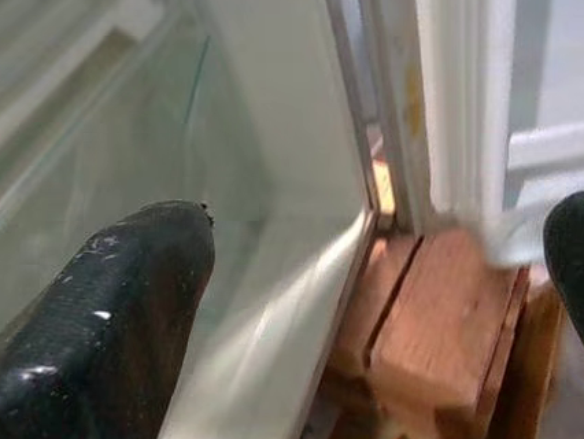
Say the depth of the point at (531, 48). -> 0.332 meters
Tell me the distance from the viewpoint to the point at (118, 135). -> 0.305 meters
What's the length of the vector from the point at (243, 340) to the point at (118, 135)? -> 0.184 meters
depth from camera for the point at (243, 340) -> 0.419 meters
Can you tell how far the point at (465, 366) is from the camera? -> 0.437 meters
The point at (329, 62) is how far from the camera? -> 0.359 meters
